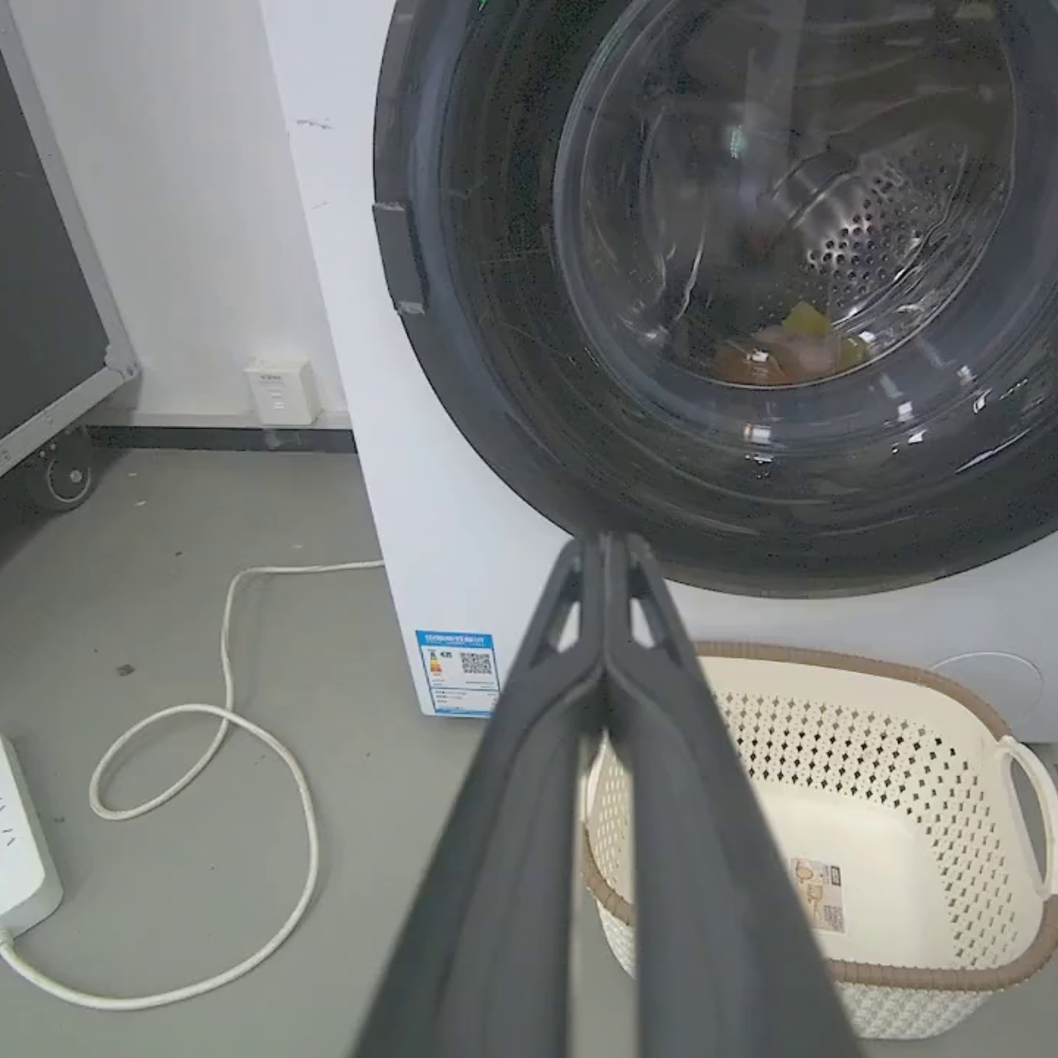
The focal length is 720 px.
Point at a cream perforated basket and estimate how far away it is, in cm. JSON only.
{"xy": [876, 751], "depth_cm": 60.8}
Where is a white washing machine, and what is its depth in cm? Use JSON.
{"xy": [817, 276], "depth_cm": 46.6}
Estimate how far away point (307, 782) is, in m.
0.671
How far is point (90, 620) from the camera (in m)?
0.876
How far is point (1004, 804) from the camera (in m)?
0.495
